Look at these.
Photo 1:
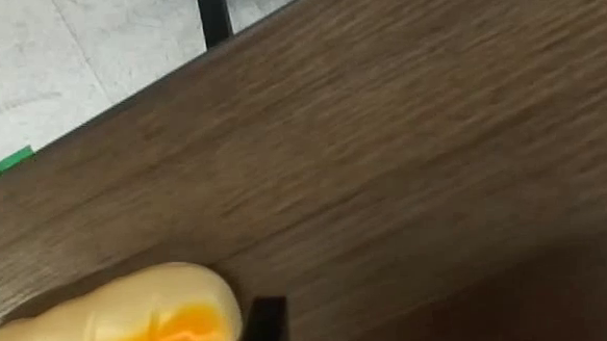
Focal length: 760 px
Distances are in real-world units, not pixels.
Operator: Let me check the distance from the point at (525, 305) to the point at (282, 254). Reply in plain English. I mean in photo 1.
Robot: I get 8.6 cm.
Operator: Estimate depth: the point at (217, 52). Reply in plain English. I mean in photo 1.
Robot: Depth: 25.0 cm.
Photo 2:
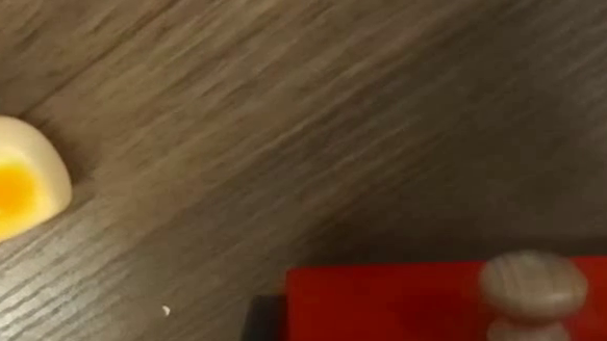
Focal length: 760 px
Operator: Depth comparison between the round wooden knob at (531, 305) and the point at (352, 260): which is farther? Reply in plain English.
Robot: The point at (352, 260), it's more distant.
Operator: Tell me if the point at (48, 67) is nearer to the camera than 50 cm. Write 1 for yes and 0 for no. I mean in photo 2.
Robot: 1
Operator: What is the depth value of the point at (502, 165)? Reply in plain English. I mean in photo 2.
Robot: Close to 21.6 cm.
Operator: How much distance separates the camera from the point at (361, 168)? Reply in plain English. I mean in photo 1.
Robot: Maybe 25.3 cm.
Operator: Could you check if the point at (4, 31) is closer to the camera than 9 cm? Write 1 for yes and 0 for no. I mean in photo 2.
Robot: 0
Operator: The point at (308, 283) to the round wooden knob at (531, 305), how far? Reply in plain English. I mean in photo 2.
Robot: Estimated: 6.7 cm.
